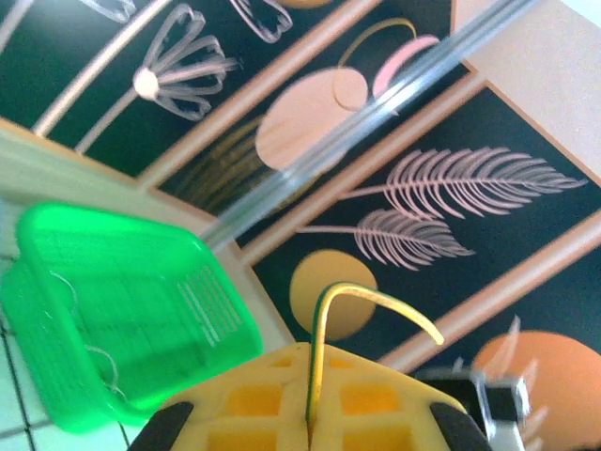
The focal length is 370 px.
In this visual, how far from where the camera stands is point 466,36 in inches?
28.86

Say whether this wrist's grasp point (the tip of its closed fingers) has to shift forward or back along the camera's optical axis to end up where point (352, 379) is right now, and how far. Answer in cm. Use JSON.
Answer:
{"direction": "back", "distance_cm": 2.1}

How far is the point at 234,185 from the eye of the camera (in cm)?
75.6

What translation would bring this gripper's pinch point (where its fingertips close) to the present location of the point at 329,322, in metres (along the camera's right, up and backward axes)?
(0.059, -0.155, -0.647)

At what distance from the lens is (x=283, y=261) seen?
80.0 cm

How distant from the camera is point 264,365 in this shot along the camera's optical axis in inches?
3.06

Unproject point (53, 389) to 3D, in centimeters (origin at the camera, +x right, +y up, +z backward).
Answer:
(-23.5, -15.4, -35.1)

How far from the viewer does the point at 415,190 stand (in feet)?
2.41

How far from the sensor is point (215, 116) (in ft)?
1.89

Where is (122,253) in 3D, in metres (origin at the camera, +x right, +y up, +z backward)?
(-0.264, -0.038, -0.554)

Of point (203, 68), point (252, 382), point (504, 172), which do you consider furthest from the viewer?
point (504, 172)

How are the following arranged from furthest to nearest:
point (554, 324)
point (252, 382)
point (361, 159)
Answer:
point (361, 159), point (554, 324), point (252, 382)

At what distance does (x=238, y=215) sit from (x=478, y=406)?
65.7cm

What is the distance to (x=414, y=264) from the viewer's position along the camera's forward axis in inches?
27.88

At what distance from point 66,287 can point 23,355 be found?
114mm

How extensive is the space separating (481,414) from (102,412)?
0.29 meters

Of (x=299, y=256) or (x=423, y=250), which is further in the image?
(x=299, y=256)

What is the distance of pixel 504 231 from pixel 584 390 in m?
0.28

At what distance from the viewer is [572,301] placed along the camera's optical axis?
2.004 feet

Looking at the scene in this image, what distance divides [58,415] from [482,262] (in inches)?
25.80

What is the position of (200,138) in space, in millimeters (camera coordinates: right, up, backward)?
(-158, 143, -598)

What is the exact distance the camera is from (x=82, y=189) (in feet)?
1.79

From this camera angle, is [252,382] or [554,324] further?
[554,324]

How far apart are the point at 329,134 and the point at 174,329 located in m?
0.49

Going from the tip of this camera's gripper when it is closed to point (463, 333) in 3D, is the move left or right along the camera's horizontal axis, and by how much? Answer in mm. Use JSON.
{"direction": "right", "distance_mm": 291}

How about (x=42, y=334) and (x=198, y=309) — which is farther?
(x=198, y=309)

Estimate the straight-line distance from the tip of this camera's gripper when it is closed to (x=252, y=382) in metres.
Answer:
0.03
